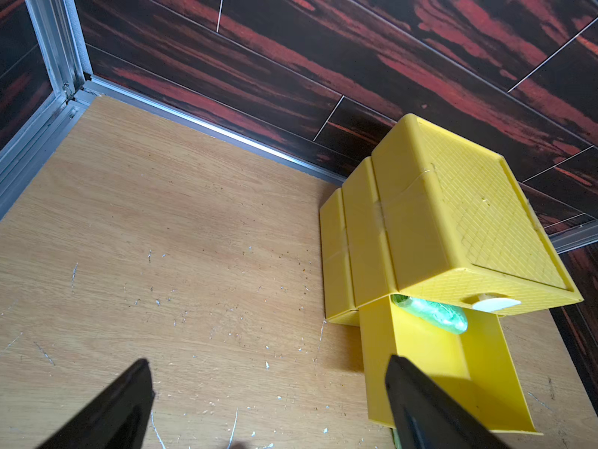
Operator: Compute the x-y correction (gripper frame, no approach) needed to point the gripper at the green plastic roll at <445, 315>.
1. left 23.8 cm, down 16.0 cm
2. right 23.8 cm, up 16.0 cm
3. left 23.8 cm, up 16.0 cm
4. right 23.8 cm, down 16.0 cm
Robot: 4. right 23.8 cm, down 16.0 cm
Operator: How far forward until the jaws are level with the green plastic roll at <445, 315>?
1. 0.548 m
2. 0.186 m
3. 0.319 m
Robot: 2. 0.186 m
